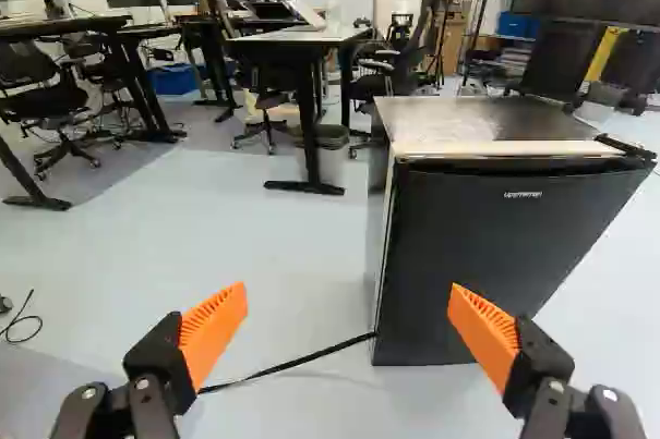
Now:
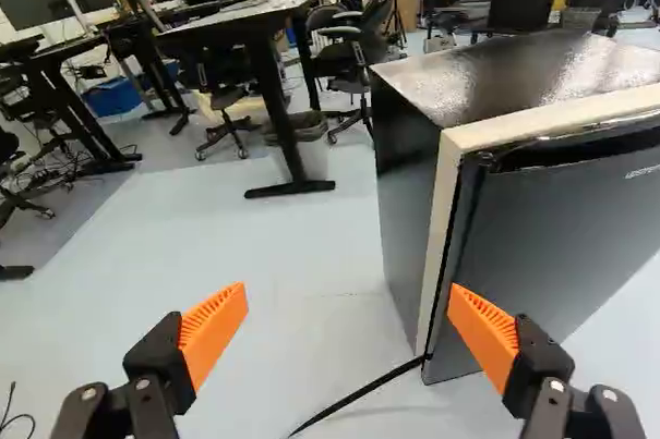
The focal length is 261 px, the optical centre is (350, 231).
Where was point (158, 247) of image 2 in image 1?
[181, 211]
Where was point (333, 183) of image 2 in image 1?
[343, 190]
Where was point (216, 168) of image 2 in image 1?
[246, 157]
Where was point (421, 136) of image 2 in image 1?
[385, 147]
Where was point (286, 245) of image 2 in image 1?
[288, 232]
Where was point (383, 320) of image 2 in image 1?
[352, 308]
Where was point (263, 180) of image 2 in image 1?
[283, 175]
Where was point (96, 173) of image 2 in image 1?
[143, 140]
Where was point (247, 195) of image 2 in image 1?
[266, 185]
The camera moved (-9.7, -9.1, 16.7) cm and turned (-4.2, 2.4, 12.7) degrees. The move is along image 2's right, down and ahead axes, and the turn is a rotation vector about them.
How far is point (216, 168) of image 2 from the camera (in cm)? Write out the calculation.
Match in image 1: (246, 157)
Lens distortion: small
Without the rotation = (246, 157) rotated by (4.2, -2.4, -12.7) degrees = (214, 162)
Disparity in y = 162 - 168 = -6 px, too small to triangulate
Depth by eye ≈ 199.6 cm
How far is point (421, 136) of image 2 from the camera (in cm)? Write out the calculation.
Match in image 1: (385, 147)
Lens distortion: small
Without the rotation = (385, 147) rotated by (4.2, -2.4, -12.7) degrees = (353, 121)
Disparity in x = 353 - 421 = -68 px
Pixels from centre = 353 - 350 = 3 px
Depth = (focal length × move right - pixels from centre × move ahead) / disparity = (261 × (-9.7) - 3 × 16.7) / (-68) = (-2531.7 - 50.1) / (-68) = -2581.8 / (-68) = 38.0 cm
